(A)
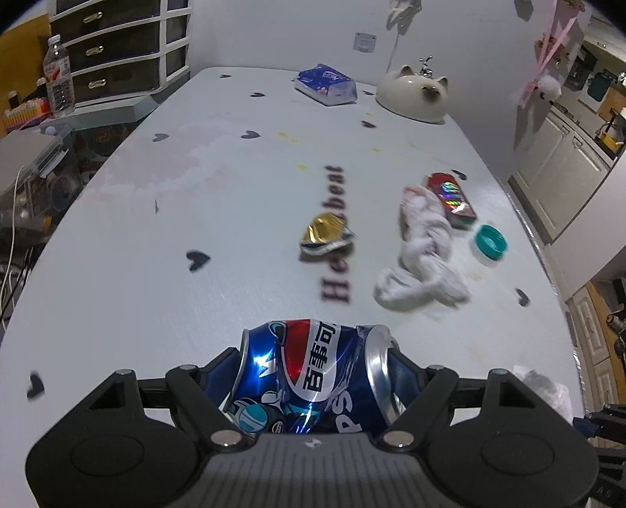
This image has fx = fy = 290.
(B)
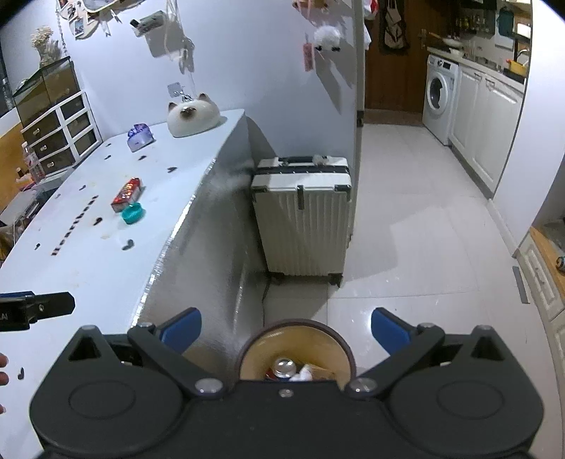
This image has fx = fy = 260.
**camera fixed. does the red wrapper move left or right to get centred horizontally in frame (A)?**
Left.

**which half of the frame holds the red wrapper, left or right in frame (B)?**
Left.

